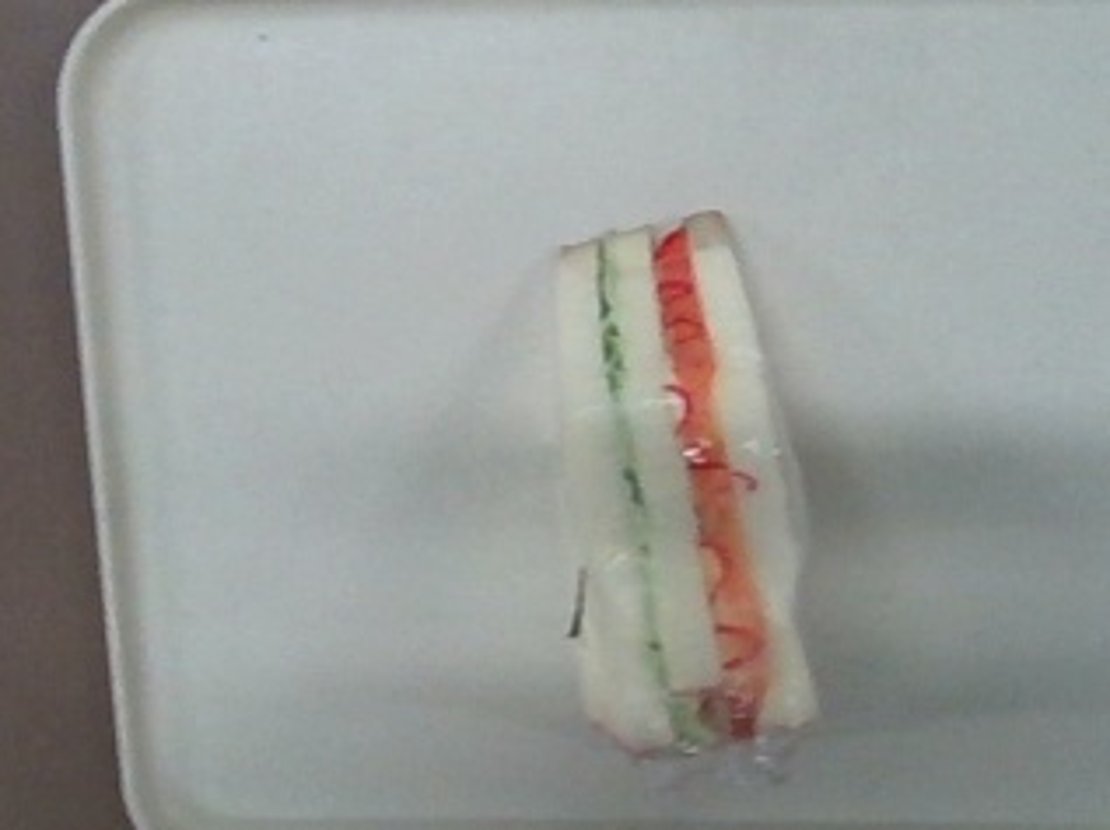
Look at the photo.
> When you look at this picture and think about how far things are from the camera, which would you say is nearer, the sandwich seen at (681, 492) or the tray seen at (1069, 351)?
The sandwich.
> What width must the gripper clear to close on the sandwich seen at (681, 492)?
56 mm.
